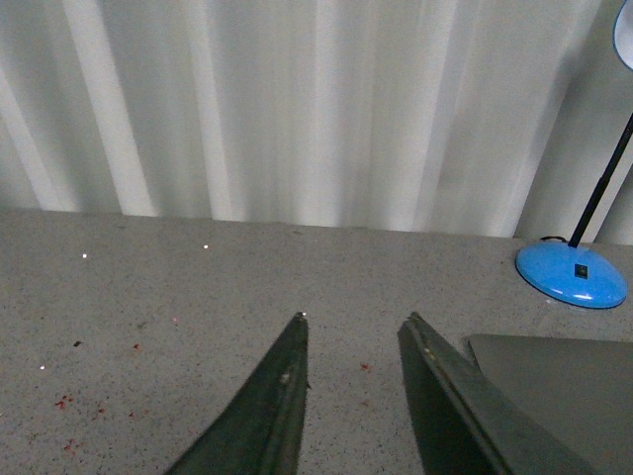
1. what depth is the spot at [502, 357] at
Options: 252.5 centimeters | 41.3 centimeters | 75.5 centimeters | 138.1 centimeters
41.3 centimeters
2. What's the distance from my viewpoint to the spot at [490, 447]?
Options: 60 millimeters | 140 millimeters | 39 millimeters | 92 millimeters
60 millimeters
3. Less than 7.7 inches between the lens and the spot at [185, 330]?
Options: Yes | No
No
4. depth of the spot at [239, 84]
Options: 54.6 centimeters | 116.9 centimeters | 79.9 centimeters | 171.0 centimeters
54.6 centimeters
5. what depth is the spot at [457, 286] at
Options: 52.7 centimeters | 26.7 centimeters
52.7 centimeters
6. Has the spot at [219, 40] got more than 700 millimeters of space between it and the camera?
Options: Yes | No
No
